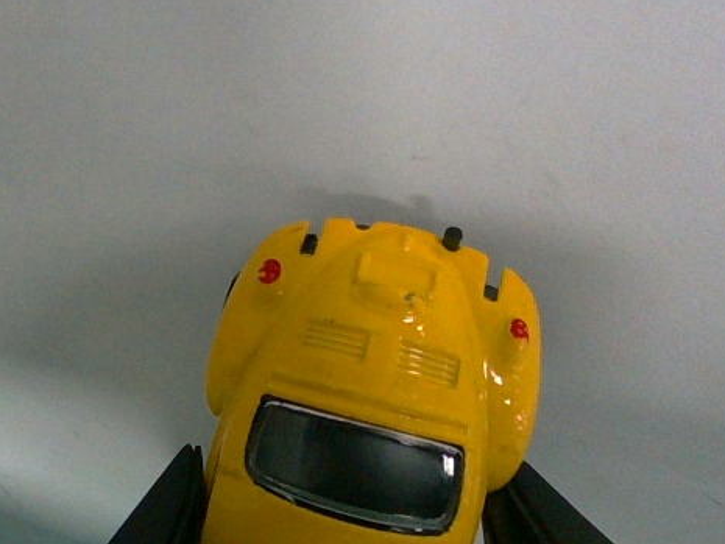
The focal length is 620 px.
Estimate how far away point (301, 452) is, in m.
0.073
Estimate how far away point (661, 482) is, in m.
0.103
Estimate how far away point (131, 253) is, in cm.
11.5
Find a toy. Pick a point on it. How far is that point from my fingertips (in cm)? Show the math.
Where the fingertips would meet: at (326, 448), depth ≈ 10.2 cm
Toy: at (374, 374), depth ≈ 7.3 cm
Ahead = object depth − fingertip depth = 7.3 − 10.2 = -2.9 cm
Right of the fingertips ≈ 0.3 cm
Down from the fingertips ≈ -1.5 cm
Straight-line distance = √(ahead² + right² + down²) = √((-2.9)² + 0.3² + (-1.5)²) = 3.3 cm
